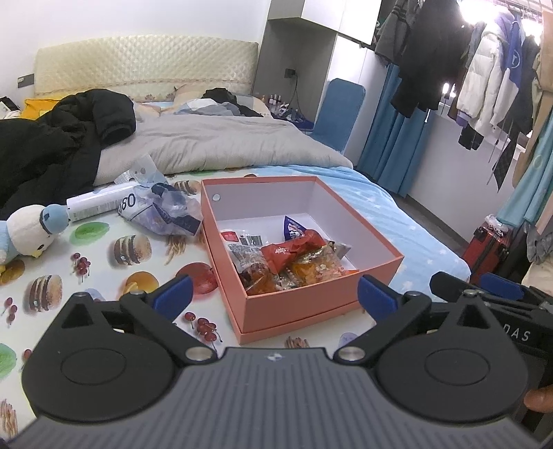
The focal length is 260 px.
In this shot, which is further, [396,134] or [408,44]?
[396,134]

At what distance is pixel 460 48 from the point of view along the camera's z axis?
970 mm

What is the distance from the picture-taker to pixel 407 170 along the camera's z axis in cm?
216.7

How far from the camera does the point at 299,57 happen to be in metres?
1.95

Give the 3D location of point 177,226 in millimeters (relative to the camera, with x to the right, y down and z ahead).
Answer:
(-209, 21, 520)

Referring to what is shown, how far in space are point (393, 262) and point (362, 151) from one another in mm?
2306

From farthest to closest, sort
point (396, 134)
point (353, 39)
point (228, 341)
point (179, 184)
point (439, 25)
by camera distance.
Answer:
point (396, 134)
point (353, 39)
point (439, 25)
point (179, 184)
point (228, 341)

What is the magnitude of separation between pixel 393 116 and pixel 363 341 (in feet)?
8.29

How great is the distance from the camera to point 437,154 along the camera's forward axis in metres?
1.96

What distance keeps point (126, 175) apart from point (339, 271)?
60.8 centimetres

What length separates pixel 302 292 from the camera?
0.34m

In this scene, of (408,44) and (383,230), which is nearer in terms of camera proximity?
(383,230)

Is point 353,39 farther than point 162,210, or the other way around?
point 353,39

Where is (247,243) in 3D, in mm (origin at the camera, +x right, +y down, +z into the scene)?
(-53, 49, 484)

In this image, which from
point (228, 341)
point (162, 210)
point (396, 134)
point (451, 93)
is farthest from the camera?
point (396, 134)

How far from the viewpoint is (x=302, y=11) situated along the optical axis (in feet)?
4.41

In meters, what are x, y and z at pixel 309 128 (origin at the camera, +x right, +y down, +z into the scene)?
(0.274, -0.721, 2.016)

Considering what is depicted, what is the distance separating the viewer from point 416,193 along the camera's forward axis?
2.23 m

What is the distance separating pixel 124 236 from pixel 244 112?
1.16 m

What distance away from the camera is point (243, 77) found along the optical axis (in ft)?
6.19

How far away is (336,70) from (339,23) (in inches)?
15.87

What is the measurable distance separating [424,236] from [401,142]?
166.4 cm

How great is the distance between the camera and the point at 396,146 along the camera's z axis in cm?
213.8
